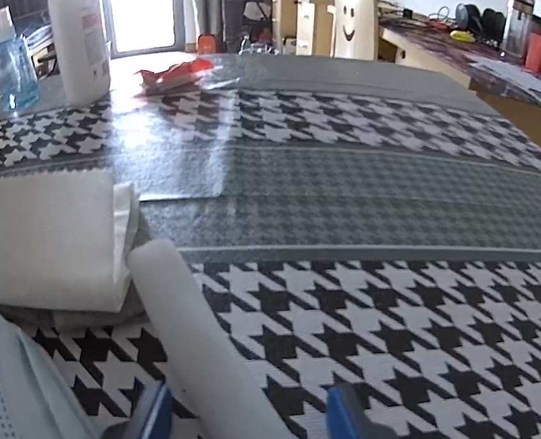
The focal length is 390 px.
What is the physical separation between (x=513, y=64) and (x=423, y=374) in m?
0.982

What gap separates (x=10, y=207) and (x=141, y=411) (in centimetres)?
9.4

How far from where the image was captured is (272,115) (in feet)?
1.034

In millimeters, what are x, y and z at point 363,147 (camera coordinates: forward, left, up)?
(278, -68, 55)

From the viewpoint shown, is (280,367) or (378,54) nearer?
(280,367)

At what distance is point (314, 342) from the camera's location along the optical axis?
0.467ft

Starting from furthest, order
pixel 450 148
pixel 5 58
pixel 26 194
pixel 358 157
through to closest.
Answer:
pixel 5 58 → pixel 450 148 → pixel 358 157 → pixel 26 194

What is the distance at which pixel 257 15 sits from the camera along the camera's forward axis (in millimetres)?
2818

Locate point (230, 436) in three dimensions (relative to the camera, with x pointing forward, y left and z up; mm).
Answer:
(102, 12, -65)

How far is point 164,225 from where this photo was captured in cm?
19.6

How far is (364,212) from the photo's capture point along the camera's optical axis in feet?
0.692

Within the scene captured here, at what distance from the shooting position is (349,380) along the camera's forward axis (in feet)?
0.424

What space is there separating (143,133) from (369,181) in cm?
17.3

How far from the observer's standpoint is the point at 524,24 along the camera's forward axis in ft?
2.692

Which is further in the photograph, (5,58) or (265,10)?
(265,10)

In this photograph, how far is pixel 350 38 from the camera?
106.6cm

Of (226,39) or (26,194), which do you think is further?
(226,39)

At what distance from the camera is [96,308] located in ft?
0.428

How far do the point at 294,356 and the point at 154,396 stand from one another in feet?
0.189

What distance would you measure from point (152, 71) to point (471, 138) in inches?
12.49

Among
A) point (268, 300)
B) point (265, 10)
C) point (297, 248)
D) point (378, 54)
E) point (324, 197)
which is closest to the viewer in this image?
point (268, 300)

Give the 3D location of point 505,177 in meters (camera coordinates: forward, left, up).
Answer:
(0.269, -0.188, 0.042)

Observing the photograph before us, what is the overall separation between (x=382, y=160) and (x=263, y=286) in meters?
0.147
